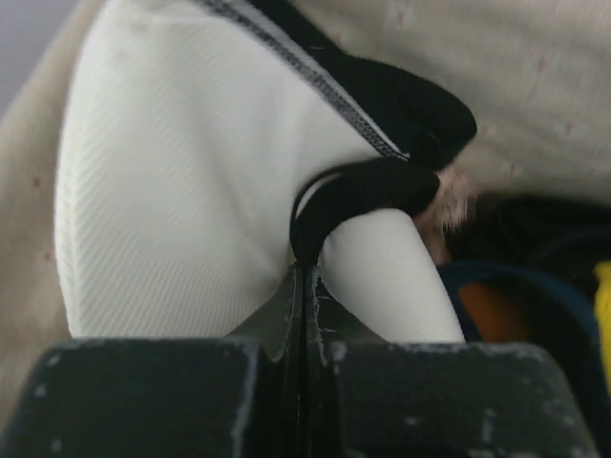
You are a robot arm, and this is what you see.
1. Give me the range from the camera to the bra @ 172,191.
About 113 mm
2. what is distance between the surface at 46,196 and the surface at 148,234
About 45 mm
3. Is the surface at 306,49 nearer to the point the photo was taken from than the surface at 147,426?
No
